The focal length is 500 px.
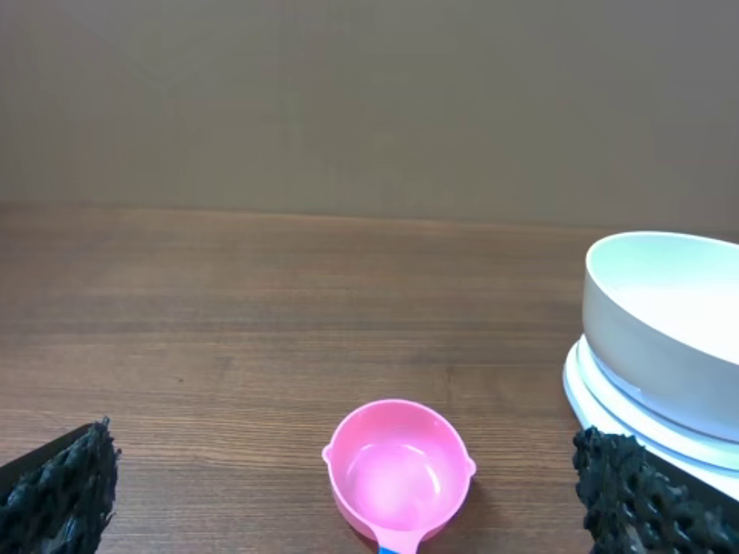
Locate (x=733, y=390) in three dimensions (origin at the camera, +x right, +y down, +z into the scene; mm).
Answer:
(177, 55, 245)

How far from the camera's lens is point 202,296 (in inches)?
17.24

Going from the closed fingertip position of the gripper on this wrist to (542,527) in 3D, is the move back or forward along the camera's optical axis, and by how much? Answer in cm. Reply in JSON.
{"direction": "forward", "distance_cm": 17.4}

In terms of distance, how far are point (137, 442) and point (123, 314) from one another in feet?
0.47

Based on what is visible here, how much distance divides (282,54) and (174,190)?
0.21 metres

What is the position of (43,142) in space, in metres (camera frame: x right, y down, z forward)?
(-0.378, -0.156, 0.568)

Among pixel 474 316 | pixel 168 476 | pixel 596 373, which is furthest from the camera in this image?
pixel 474 316

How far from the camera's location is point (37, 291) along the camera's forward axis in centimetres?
42.7

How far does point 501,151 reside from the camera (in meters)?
0.59

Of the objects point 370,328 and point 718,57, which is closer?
point 370,328

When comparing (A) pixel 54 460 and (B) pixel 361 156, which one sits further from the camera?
(B) pixel 361 156

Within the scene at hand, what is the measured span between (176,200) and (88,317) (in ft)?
0.80

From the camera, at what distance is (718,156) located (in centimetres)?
60.2

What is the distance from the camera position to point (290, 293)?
1.486ft

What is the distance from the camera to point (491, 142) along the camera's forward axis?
58.6cm

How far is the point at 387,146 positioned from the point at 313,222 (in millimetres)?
124

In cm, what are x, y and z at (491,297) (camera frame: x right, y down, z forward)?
(11.4, 1.9, 46.9)

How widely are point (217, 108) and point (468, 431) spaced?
44.0 cm

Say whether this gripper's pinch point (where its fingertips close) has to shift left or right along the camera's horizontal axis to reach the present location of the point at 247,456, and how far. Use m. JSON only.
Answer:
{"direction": "left", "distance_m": 0.070}

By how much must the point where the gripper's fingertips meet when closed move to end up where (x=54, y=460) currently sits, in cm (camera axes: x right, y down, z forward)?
(-4.6, -0.5, -1.9)

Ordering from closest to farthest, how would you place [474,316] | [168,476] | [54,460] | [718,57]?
[54,460]
[168,476]
[474,316]
[718,57]

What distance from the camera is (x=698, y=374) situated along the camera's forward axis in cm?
25.1

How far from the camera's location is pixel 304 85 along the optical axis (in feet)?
1.80

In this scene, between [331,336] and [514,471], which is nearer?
[514,471]

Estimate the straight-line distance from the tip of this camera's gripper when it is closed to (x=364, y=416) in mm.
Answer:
193

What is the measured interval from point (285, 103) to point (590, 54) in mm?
337

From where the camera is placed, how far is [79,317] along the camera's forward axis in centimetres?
39.9
